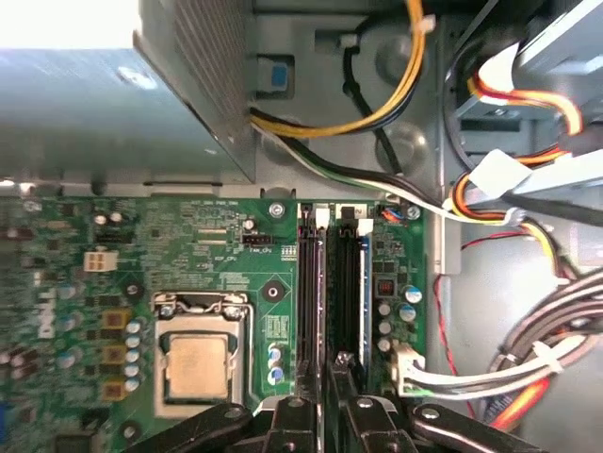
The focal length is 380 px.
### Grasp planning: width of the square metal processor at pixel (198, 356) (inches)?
1.2 in

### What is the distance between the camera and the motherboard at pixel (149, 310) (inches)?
7.8 in

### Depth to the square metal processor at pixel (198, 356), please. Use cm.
19.3 cm

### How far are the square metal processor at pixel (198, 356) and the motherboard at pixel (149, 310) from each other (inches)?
1.4 in

